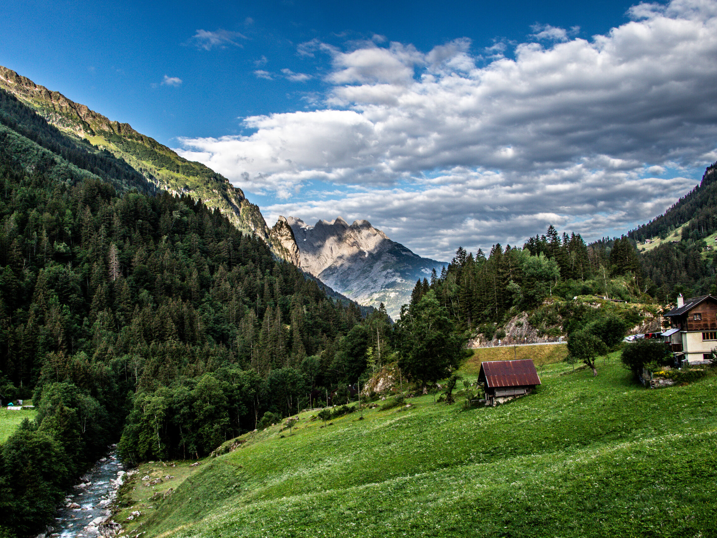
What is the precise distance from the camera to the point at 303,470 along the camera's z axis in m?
41.9

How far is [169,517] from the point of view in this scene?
47241 millimetres

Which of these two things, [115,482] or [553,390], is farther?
[115,482]

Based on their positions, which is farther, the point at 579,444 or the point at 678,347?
the point at 678,347

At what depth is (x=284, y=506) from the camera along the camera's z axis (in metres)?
30.9

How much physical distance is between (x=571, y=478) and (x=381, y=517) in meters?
10.8

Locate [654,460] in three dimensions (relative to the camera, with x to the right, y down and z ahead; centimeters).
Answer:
(1536, 997, 2212)

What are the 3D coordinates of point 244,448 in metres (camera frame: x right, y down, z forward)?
(-17.73, 28.12, 64.78)

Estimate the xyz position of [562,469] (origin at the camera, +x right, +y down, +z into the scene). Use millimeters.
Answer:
(11611, 11473, 24163)

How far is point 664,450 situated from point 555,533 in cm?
984

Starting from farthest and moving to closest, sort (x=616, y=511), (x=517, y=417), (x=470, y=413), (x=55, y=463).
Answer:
(x=55, y=463)
(x=470, y=413)
(x=517, y=417)
(x=616, y=511)

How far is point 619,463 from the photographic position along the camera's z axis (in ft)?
75.1

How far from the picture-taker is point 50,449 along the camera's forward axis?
2425 inches

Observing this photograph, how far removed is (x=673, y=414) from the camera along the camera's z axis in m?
31.0

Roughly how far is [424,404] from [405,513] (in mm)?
41519

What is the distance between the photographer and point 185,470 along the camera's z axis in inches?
3021

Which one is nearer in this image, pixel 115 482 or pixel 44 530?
pixel 44 530

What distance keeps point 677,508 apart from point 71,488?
80574 millimetres

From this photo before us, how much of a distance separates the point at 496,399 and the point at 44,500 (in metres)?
59.4

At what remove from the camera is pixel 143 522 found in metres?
49.7

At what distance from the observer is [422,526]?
21604mm

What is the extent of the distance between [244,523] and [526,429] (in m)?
24.0

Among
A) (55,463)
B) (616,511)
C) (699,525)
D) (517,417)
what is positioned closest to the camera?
(699,525)
